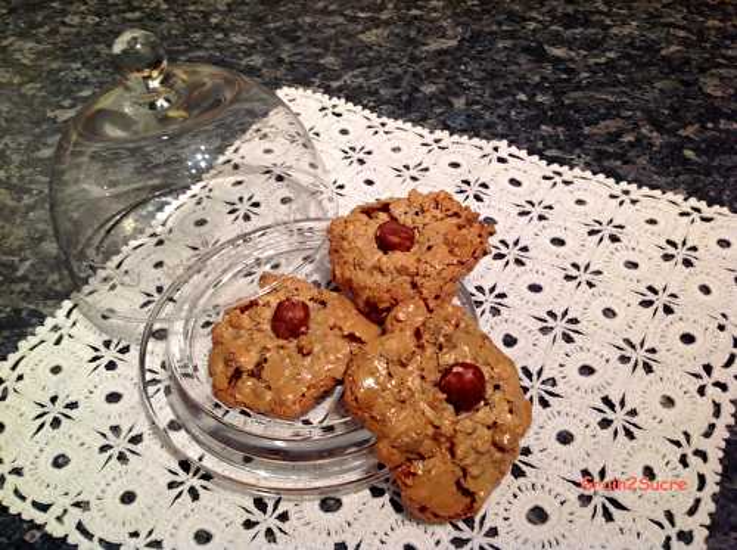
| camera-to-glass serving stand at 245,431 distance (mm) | 324 |
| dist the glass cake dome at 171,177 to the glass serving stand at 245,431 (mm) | 127 |
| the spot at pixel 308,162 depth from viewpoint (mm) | 420 |
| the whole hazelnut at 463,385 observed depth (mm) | 305 |
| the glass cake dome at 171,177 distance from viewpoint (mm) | 408 |
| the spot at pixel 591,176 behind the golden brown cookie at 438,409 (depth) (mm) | 116 |
